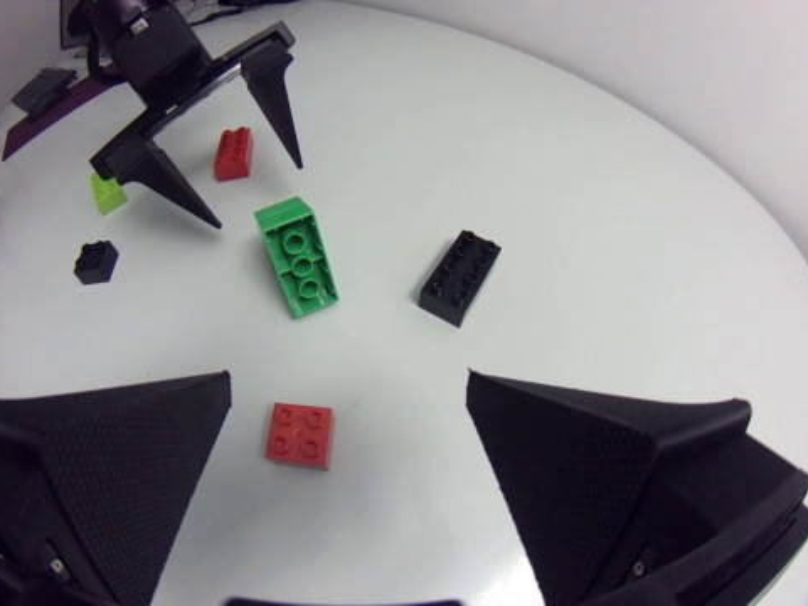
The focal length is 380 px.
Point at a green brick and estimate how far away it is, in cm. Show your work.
Position in the image: (285, 219)
Edges: (274, 265), (323, 247)
Apparent size = sqrt((323 - 274)^2 + (265 - 247)^2) = 52 px
True size: about 3.1 cm
Distance = focal length * true size / apparent size = 380 * 3.1 / 52 = 22.7 cm
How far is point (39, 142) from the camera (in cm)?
49.4
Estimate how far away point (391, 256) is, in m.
0.275
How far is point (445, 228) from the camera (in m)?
0.289
